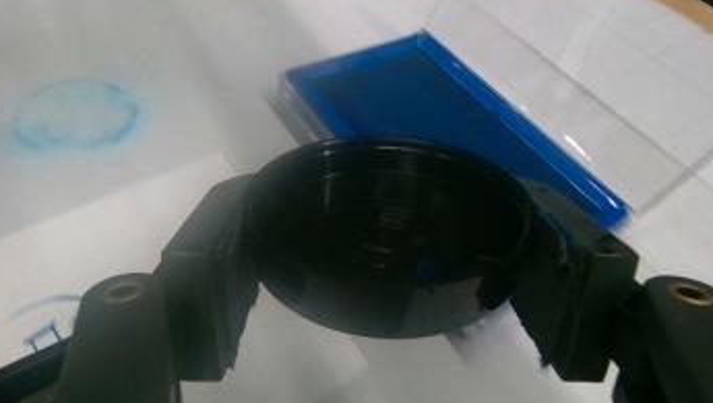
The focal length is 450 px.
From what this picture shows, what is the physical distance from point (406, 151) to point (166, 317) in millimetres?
67

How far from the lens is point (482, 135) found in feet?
0.644

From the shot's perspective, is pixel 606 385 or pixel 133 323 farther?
pixel 606 385

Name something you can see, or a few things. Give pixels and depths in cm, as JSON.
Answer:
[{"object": "round black cap", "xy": [387, 232], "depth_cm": 10.0}]

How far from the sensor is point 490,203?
100 millimetres

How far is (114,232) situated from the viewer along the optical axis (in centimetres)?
15.7

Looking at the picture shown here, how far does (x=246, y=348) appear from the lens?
141 millimetres

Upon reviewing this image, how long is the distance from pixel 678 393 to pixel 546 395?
0.105 meters

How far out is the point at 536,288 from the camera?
8.5cm

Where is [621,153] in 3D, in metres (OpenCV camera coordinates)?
(0.132, -0.024, 0.227)

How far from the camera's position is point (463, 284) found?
7.4 centimetres

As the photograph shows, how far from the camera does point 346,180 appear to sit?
108 mm

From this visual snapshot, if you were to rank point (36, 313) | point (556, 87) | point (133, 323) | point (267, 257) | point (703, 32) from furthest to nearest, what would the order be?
point (703, 32) > point (556, 87) > point (36, 313) > point (267, 257) > point (133, 323)

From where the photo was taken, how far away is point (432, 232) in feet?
0.332

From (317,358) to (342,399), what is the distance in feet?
0.048

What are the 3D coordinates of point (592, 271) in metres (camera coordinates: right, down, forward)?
(0.037, 0.011, 0.071)

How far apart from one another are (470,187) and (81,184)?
0.145 metres

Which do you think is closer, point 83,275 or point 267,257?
point 267,257
